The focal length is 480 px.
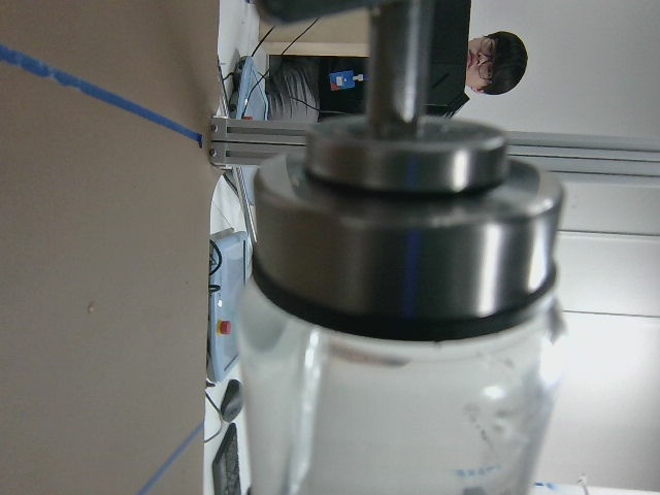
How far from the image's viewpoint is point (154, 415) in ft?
1.767

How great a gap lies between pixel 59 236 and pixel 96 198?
5.5cm

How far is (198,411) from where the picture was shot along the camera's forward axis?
0.686 m

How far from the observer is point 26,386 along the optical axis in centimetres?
33.4

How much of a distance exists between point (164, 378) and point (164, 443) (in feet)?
0.269

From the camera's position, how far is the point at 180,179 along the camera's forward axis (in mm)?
575

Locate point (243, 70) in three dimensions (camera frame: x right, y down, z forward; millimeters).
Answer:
(-197, -395, 1073)

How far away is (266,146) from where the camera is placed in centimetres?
64.2

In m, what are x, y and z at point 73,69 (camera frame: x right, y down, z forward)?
(-0.198, -0.136, 0.366)

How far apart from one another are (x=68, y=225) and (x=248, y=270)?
0.802 metres

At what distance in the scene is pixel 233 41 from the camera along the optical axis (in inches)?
41.72

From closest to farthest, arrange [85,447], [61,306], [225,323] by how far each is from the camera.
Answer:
[61,306] → [85,447] → [225,323]

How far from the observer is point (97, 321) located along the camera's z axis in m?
0.417

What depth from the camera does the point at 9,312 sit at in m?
0.315

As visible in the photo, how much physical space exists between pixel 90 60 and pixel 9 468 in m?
0.309

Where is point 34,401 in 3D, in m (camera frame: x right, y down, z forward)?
(-0.214, 0.113, 0.343)

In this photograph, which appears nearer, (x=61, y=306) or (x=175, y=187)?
(x=61, y=306)

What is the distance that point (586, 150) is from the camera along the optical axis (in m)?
0.615

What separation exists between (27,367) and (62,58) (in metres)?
0.226

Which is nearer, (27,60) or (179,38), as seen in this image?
(27,60)

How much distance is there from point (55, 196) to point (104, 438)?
23.1cm

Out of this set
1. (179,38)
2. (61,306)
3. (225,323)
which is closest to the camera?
(61,306)
